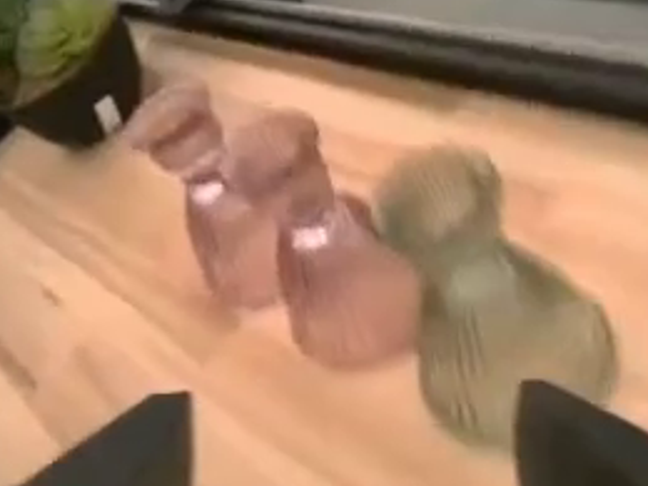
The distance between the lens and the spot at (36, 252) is 0.484 metres.
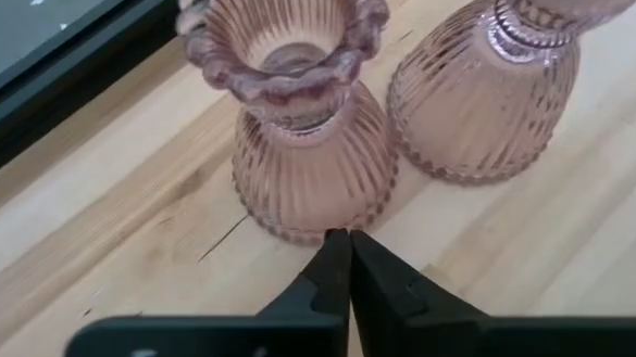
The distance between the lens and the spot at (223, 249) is 0.141 metres.
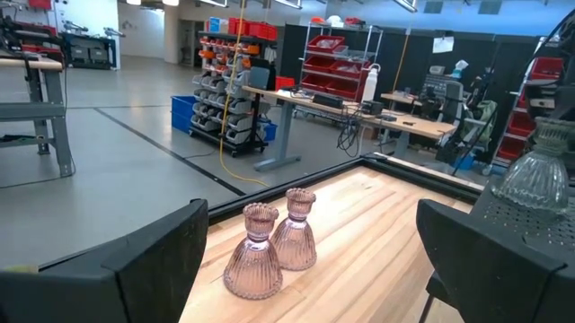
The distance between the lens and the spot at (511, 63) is 3.738 metres.
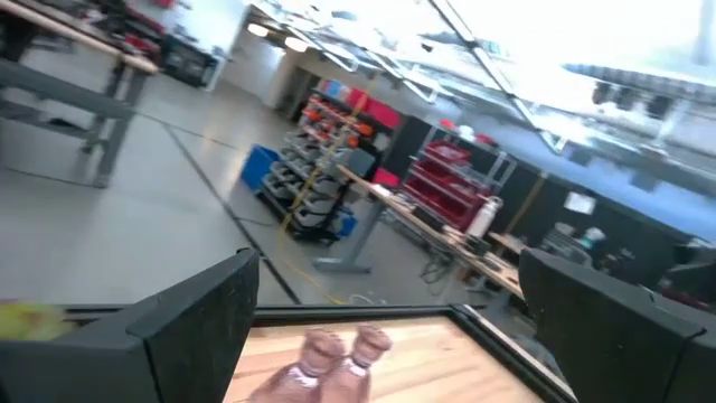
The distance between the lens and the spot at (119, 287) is 1.620 metres.
